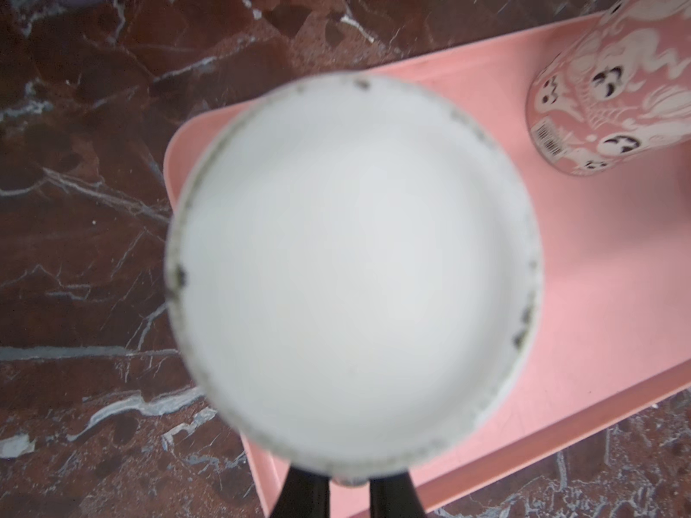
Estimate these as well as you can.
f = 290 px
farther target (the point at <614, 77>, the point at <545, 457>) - The point at <545, 457>.
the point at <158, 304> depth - 191 millimeters.
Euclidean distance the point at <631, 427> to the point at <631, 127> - 210 millimeters.
